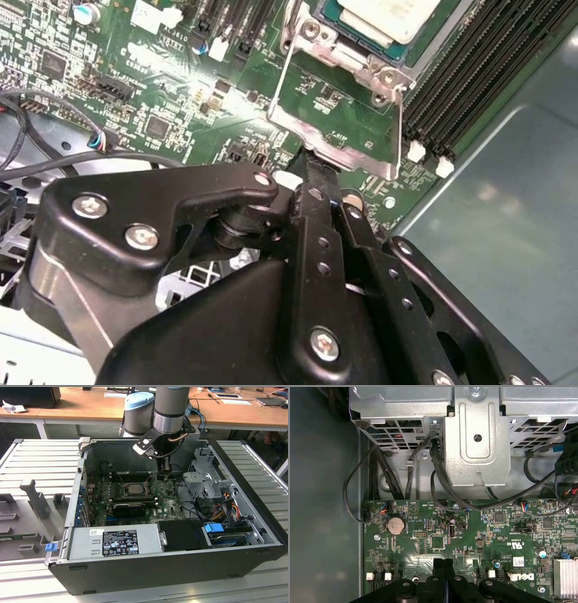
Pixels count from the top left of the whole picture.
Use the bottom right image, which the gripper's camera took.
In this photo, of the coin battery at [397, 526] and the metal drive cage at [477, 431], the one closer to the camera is the metal drive cage.
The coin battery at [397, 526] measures 2.2 cm across.
